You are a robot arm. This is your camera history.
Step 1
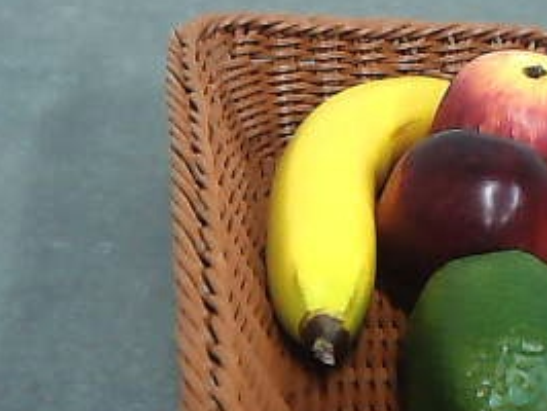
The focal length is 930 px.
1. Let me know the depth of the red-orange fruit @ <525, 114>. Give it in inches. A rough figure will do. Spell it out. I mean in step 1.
fourteen inches
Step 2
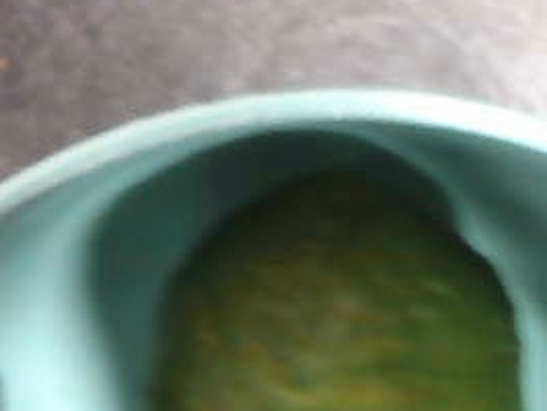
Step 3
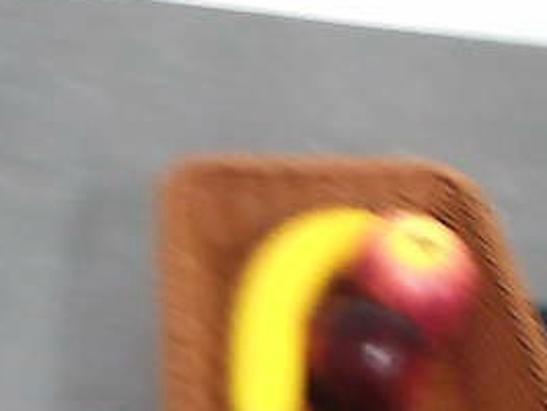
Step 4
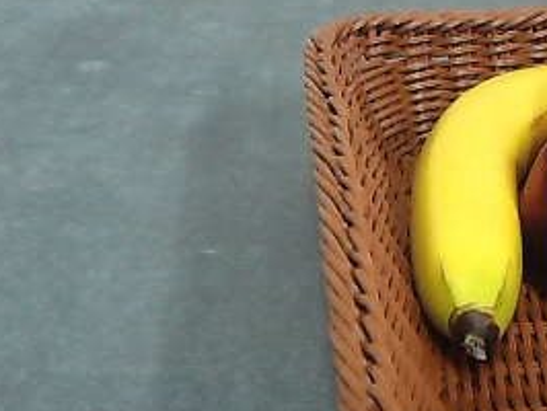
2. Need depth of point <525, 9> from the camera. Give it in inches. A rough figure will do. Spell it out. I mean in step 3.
thirty-four inches
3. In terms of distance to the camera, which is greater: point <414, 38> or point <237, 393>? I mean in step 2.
point <414, 38>
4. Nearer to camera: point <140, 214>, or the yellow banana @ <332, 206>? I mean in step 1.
the yellow banana @ <332, 206>
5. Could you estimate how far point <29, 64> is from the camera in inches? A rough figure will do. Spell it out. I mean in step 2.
six inches
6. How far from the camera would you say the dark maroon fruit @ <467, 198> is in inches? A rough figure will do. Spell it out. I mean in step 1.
twelve inches
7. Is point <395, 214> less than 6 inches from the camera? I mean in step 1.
no
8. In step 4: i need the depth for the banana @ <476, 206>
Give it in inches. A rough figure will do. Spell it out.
twelve inches
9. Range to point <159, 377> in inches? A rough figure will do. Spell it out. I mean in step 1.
thirteen inches
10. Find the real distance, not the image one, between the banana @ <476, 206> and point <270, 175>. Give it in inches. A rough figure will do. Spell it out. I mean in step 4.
six inches
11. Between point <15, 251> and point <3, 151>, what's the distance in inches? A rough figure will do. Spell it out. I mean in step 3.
four inches
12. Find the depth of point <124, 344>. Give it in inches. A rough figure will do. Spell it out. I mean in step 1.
thirteen inches
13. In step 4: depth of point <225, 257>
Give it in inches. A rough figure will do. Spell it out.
fifteen inches
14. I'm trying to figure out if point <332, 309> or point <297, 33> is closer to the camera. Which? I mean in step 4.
point <332, 309>
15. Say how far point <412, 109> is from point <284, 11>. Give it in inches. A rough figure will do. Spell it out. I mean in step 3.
seven inches
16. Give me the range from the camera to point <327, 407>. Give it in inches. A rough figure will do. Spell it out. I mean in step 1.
twelve inches
